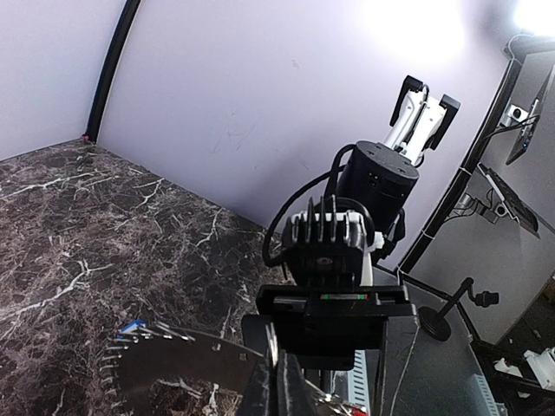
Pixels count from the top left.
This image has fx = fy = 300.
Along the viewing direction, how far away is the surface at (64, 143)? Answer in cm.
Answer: 65.6cm
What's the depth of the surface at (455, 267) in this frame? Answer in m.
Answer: 0.924m
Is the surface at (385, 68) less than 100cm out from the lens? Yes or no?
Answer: yes
